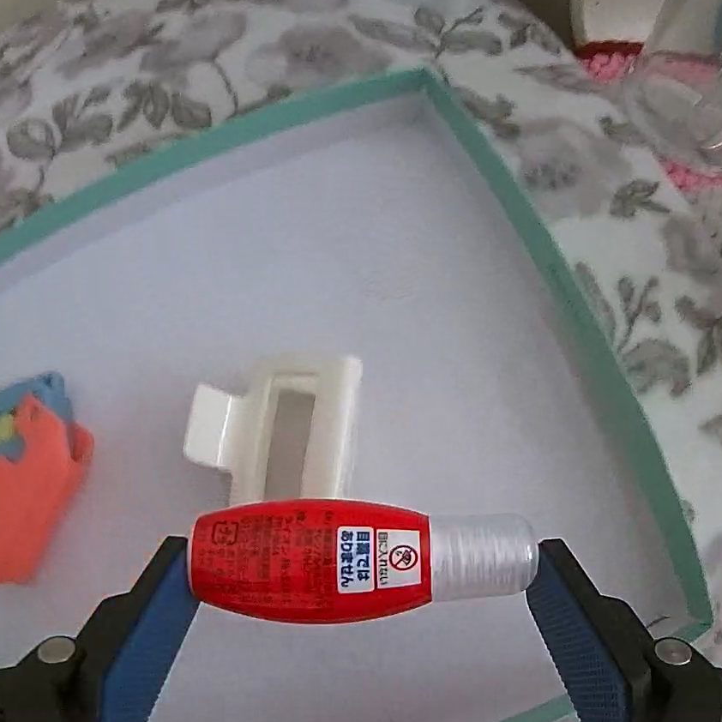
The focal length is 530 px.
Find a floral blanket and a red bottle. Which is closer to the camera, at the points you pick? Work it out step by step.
Floral blanket: at (218, 32), depth ≈ 25.3 cm
Red bottle: at (303, 557), depth ≈ 10.6 cm
Depths: 10.6 < 25.3
Answer: red bottle
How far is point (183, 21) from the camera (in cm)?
26.1
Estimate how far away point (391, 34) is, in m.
0.240
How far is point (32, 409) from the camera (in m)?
0.168
